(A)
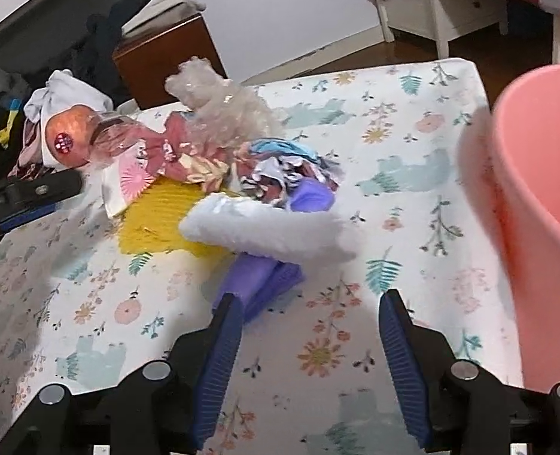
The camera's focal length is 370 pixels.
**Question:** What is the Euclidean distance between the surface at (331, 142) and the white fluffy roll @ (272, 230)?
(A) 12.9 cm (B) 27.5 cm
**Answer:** (A)

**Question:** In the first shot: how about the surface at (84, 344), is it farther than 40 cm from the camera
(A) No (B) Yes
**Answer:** (A)

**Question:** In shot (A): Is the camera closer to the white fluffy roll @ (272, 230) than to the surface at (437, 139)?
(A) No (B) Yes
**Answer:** (B)

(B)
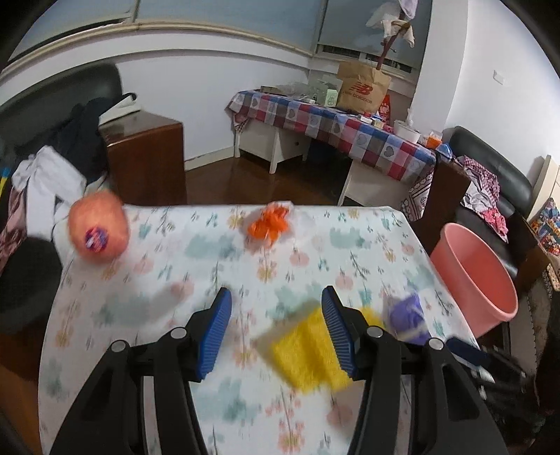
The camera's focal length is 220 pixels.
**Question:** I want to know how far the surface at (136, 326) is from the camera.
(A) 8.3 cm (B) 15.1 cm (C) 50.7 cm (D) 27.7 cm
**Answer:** (B)

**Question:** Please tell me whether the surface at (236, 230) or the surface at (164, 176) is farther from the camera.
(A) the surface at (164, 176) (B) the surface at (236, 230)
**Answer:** (A)

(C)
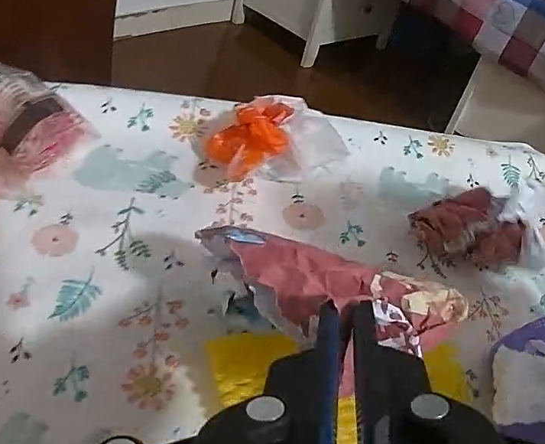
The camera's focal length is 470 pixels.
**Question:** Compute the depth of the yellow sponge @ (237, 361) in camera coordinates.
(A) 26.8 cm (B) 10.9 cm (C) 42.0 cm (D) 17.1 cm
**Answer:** (D)

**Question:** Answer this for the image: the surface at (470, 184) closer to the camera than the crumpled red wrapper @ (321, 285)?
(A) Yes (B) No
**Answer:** (B)

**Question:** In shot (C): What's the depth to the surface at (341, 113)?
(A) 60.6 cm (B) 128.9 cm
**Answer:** (B)

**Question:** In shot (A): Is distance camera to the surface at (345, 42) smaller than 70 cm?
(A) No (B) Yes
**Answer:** (A)

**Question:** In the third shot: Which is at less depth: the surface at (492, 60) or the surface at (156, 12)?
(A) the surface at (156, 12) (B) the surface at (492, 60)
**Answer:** (B)

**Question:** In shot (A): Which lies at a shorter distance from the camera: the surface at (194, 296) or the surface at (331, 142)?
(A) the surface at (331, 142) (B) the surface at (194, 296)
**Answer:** (B)

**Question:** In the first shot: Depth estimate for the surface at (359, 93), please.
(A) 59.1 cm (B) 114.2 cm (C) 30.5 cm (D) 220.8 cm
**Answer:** (C)

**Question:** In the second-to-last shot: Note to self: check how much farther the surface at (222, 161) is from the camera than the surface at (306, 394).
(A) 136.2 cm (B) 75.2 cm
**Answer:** (A)

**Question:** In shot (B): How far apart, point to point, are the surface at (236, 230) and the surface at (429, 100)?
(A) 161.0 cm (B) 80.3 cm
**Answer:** (A)

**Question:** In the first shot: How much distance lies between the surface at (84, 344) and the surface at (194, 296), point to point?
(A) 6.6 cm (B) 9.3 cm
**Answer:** (B)

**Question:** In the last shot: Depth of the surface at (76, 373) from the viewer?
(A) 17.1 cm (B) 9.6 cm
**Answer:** (A)

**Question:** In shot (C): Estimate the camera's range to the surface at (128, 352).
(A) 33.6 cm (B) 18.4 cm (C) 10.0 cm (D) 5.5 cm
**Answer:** (B)

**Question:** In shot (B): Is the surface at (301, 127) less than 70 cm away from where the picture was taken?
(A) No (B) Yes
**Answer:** (A)

